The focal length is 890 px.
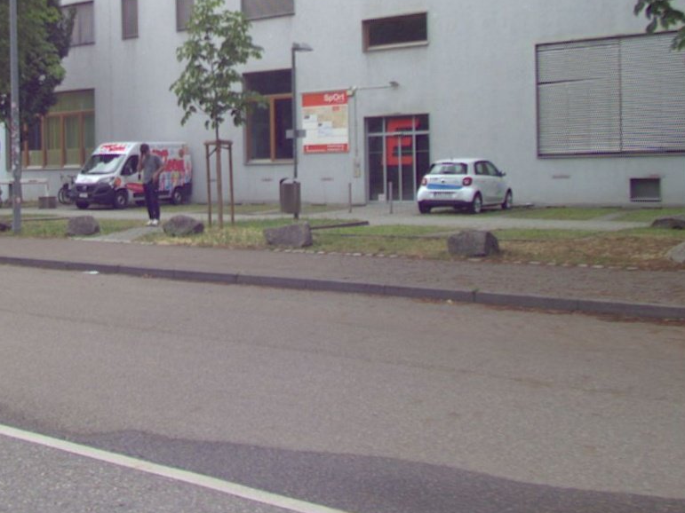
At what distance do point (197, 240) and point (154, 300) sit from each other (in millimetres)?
5438

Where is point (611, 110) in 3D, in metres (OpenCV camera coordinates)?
(7.68, -4.27, 28.47)

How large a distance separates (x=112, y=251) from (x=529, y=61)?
19.1m

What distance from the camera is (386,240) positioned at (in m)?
14.1

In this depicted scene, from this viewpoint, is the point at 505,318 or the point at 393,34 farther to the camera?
the point at 393,34

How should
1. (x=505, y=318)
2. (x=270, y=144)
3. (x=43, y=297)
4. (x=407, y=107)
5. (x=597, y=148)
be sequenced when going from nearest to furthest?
(x=505, y=318) → (x=43, y=297) → (x=597, y=148) → (x=407, y=107) → (x=270, y=144)

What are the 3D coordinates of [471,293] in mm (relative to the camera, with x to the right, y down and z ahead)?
(1288, 356, 9990)

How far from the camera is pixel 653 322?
8630 mm

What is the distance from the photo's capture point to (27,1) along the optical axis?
20956 millimetres

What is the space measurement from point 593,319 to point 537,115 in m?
21.5

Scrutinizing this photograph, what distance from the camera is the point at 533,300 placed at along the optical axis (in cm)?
970

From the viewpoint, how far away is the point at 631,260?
39.1ft

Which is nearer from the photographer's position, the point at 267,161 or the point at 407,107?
the point at 407,107

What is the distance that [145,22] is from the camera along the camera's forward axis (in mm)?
35484

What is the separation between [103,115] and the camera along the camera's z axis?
36.9 m

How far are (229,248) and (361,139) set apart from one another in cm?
1846

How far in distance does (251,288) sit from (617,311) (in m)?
3.80

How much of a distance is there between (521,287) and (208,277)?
151 inches

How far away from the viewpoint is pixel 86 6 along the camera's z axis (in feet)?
121

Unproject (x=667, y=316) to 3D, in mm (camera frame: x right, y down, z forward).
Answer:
(2824, 485, 9003)

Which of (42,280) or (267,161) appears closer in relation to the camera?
(42,280)

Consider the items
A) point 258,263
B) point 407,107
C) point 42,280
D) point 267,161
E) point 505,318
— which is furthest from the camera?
point 267,161

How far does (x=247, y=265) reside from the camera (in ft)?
38.7
